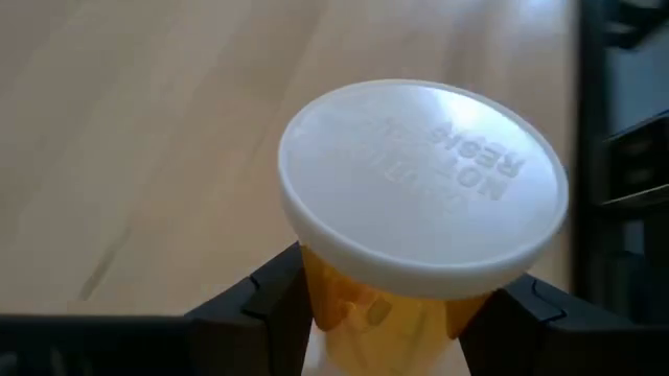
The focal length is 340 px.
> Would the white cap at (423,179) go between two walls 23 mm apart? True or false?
False
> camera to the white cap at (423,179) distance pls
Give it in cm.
Approximately 6.1 cm
